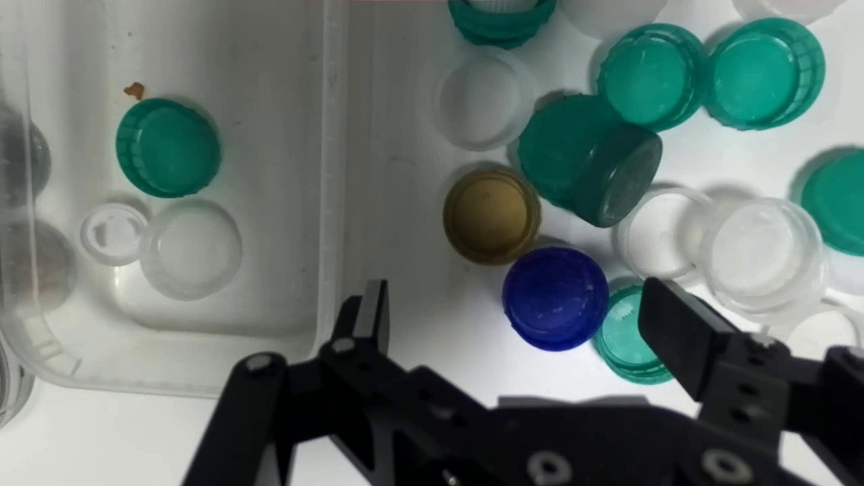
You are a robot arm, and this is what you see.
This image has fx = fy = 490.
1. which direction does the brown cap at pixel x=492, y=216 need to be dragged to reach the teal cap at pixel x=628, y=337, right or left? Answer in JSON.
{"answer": "right"}
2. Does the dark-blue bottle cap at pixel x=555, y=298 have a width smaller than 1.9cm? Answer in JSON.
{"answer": false}
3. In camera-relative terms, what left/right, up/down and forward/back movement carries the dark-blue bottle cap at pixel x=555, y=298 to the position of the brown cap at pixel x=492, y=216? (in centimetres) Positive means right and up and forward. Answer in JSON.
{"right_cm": -2.5, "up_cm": 3.4, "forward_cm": 0.5}
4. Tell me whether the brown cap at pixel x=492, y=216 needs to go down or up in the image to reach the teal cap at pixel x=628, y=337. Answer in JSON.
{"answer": "down"}
